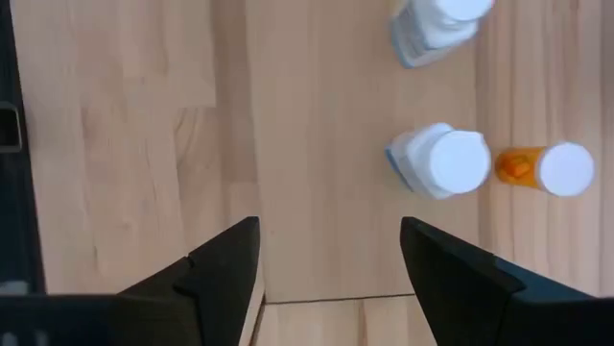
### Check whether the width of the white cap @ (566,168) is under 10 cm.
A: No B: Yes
B

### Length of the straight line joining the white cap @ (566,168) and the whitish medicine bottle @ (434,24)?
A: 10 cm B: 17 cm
B

